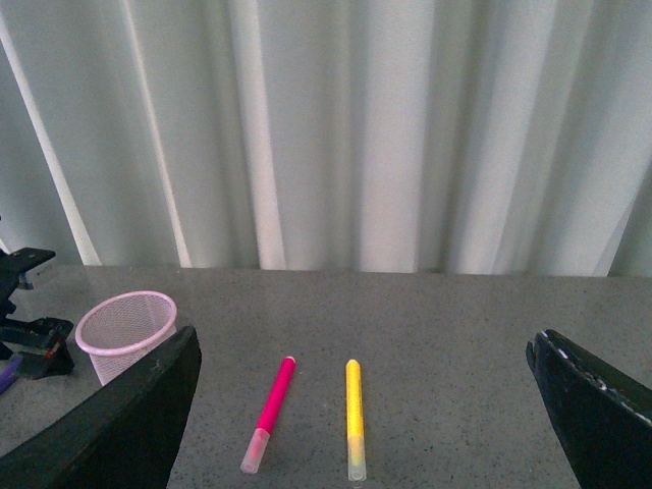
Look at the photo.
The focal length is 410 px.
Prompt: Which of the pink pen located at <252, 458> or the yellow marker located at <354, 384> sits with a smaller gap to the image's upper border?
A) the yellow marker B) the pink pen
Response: A)

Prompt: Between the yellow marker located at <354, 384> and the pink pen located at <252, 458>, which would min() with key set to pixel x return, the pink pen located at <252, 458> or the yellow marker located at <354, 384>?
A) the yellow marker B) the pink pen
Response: B)

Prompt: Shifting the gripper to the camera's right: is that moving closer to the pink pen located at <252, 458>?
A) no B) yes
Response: A)

